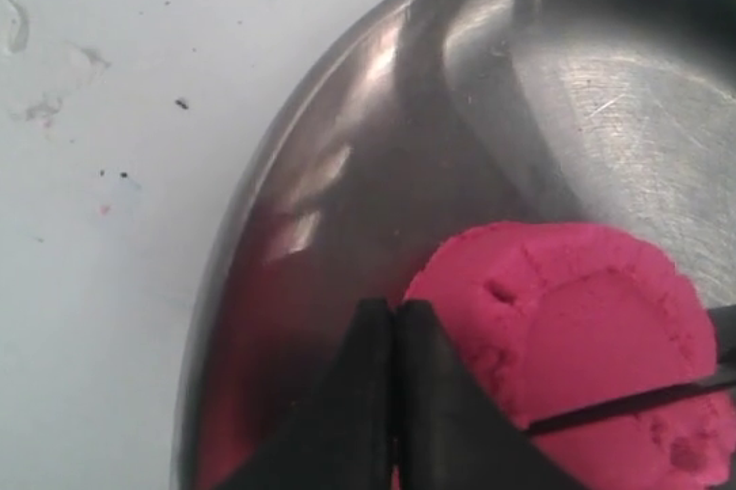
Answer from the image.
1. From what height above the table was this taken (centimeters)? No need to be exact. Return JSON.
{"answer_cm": 14}
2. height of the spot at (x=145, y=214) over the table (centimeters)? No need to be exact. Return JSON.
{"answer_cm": 0}
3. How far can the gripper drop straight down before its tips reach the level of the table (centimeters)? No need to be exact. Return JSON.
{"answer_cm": 3}
